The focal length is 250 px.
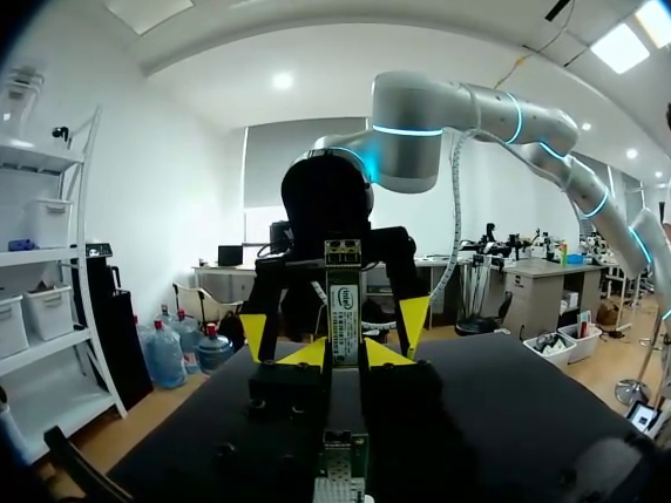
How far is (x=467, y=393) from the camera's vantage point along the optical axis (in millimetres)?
321

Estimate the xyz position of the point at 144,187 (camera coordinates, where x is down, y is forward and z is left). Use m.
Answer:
(-0.561, 1.663, 1.709)

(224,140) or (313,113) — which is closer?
(313,113)

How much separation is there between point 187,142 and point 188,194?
1.933ft

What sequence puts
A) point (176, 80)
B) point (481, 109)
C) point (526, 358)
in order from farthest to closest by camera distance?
point (176, 80), point (526, 358), point (481, 109)

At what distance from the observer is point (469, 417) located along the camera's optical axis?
259 millimetres

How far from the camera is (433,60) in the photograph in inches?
59.55

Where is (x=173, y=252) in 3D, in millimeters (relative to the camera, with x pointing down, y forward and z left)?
(19, 2113, 1648)

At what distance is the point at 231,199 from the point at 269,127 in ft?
3.687

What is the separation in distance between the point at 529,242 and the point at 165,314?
321.2 centimetres

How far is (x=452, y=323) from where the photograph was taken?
259.7cm

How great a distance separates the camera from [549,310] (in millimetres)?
1352

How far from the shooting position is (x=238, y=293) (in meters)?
3.130

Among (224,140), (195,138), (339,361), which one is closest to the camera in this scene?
(339,361)

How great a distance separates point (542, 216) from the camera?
2503 millimetres

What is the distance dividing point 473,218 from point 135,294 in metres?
3.678

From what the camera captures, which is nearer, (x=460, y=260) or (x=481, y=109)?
(x=481, y=109)

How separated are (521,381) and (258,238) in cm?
313.8

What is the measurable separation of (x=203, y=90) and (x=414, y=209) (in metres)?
2.758

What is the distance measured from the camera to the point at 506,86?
5.204ft

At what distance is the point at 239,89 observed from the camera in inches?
78.49

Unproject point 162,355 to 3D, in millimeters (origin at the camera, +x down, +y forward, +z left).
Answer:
(708, 1257, 1175)
